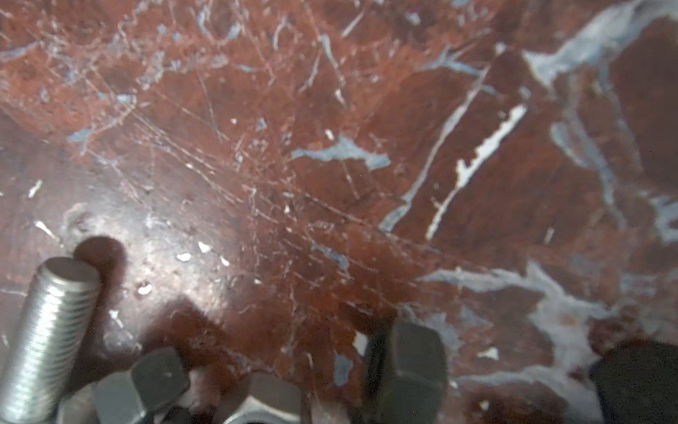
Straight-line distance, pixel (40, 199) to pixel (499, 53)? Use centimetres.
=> 11.4 cm
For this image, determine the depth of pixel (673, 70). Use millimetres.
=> 89 mm
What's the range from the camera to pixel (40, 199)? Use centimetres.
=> 8.4 cm
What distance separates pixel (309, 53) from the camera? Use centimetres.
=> 8.2 cm
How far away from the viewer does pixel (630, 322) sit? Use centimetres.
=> 10.1 cm
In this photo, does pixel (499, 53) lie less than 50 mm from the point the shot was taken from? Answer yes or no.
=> no
